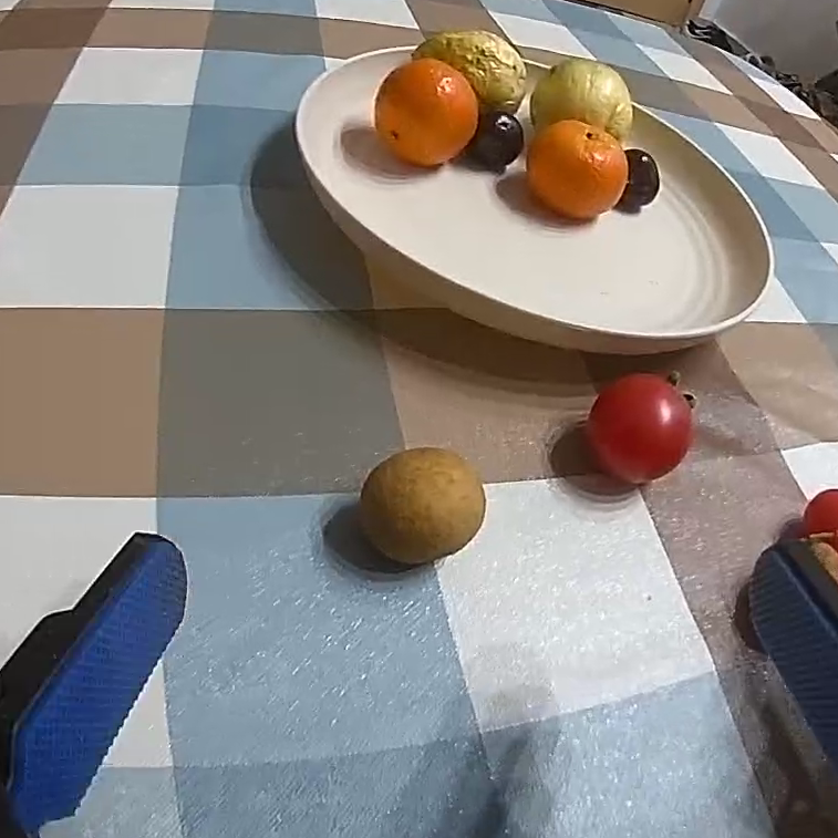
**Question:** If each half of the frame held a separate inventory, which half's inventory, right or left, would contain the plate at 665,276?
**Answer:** Right

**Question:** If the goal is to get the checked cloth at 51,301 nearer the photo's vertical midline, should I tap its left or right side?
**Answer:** Left

